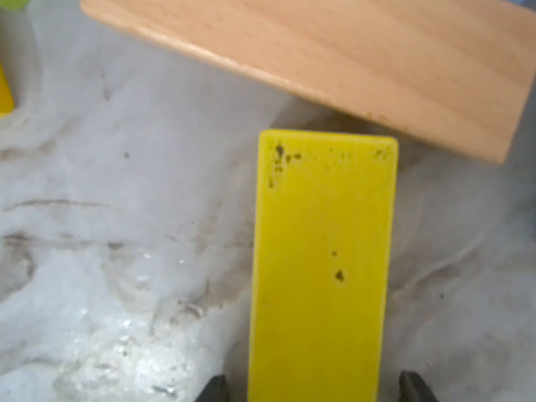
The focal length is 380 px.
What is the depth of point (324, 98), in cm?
7.6
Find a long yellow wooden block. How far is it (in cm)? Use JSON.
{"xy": [326, 177], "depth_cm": 7.2}
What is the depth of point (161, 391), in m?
0.096
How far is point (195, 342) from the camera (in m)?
0.095
